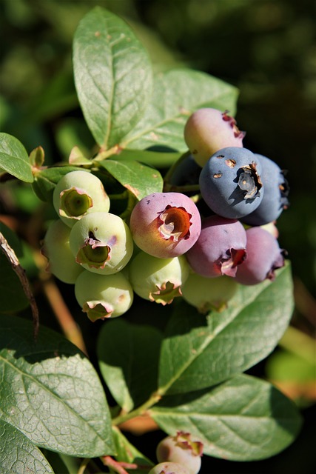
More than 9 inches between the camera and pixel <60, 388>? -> no
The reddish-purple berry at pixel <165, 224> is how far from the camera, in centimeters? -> around 15.1 centimeters
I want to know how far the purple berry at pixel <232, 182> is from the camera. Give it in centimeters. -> around 15.7 centimeters
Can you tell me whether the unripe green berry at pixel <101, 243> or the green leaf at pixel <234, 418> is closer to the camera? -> the unripe green berry
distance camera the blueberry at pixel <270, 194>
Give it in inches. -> around 6.6 inches
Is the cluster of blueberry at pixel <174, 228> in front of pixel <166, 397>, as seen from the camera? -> yes
